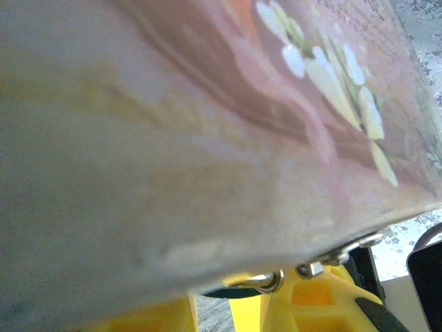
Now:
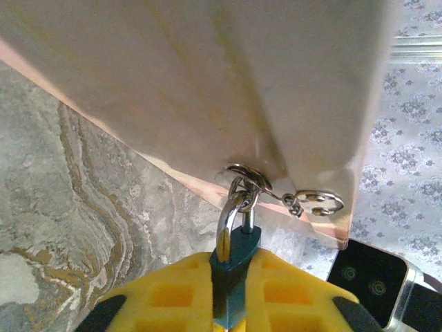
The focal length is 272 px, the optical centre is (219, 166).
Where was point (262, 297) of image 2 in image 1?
on the gripper
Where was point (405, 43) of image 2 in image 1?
out of view
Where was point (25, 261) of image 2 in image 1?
out of view
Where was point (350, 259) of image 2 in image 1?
moved
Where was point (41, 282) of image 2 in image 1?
out of view
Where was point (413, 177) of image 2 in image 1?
out of view
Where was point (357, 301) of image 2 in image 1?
on the gripper
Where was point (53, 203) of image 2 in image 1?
out of view
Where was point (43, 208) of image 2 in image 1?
out of view
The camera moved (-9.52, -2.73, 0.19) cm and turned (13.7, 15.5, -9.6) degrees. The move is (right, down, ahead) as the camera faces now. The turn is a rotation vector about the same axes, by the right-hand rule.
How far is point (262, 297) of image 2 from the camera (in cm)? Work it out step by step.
In image 1: it moves with the camera, so can't triangulate
Depth ~ 6.2 cm
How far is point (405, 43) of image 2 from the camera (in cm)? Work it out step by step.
In image 1: out of view, so can't triangulate
Depth ~ 57.7 cm
